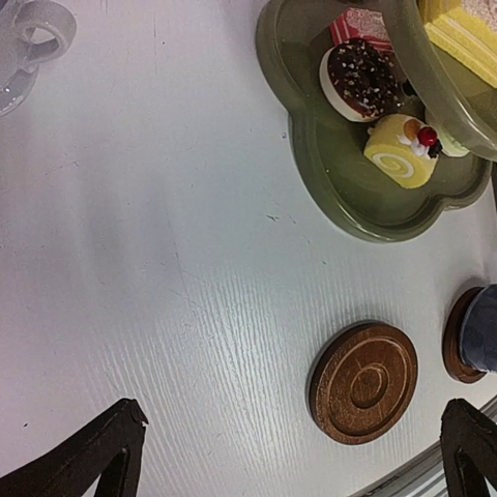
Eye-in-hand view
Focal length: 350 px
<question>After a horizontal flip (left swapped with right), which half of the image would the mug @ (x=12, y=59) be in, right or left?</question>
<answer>right</answer>
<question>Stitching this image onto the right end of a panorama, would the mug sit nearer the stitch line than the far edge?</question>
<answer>yes</answer>
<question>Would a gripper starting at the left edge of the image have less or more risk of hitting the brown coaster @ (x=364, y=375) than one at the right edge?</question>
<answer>less</answer>
